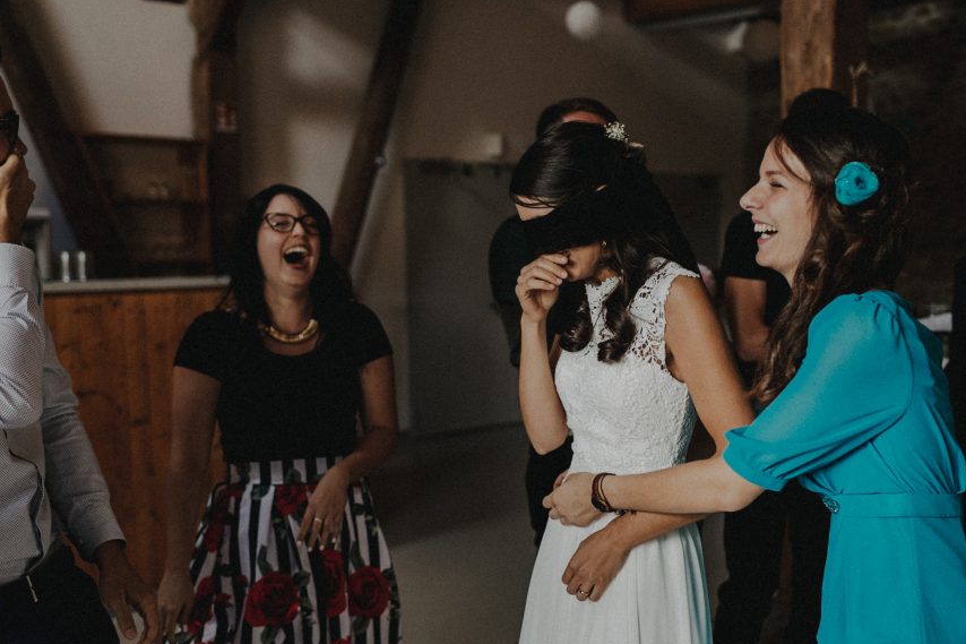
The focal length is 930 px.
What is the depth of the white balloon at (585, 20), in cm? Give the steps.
Edges: (583, 0), (583, 40)
True size ≈ 29.5 cm
Size in the image = 40 − 0 = 40 px
Depth = focal length × true size / size in the image = 930 × 29.5 / 40 = 685.9 cm
